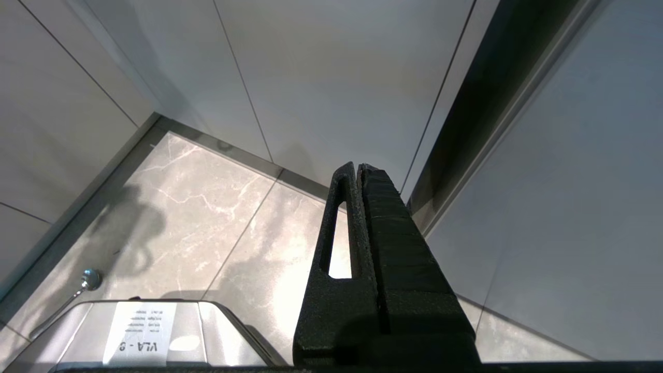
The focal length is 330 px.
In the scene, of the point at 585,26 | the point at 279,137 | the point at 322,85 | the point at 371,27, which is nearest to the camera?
the point at 585,26

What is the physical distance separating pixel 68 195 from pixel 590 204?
1.00 meters

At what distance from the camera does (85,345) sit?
1.751 feet

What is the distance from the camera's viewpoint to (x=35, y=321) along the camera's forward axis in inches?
31.83

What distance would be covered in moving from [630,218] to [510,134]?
149 millimetres

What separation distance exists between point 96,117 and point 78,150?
0.09 m

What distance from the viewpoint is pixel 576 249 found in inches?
16.11

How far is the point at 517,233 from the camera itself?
1.466 feet

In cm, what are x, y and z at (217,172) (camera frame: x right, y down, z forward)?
(-32.3, -4.2, 93.7)

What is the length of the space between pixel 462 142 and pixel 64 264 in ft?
3.26

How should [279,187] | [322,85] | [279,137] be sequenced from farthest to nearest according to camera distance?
[279,187], [279,137], [322,85]

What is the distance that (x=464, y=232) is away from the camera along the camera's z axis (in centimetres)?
51.8

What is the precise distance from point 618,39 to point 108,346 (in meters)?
0.72

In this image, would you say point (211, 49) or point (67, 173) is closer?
point (211, 49)

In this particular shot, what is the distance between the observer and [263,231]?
34.53 inches

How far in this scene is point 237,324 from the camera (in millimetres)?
557

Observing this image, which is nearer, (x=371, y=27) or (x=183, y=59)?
(x=371, y=27)

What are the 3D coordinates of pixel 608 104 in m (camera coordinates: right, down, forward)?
(0.201, -0.060, 0.240)

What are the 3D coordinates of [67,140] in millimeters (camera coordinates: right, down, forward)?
(-580, -104, 723)

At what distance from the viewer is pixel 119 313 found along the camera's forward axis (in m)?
0.55

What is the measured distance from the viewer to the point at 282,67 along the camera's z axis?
499 mm

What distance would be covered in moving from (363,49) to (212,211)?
655 millimetres

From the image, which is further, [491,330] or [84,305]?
[491,330]
